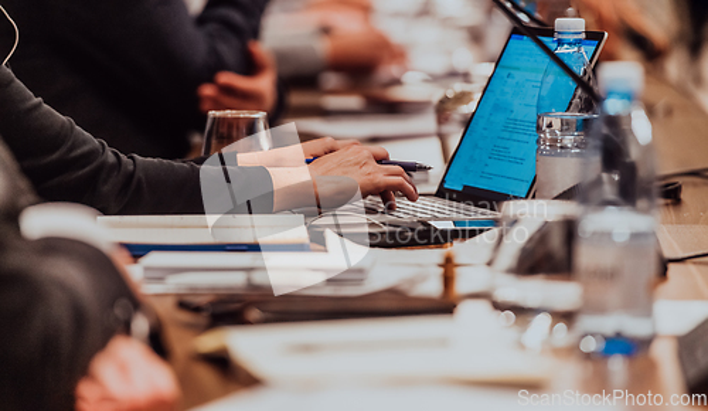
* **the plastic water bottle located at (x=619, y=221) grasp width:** 5.4 centimeters.
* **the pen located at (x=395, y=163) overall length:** 13.2 centimeters.
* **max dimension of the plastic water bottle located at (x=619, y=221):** 20.5 centimeters.
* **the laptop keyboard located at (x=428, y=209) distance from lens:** 109.4 centimeters.
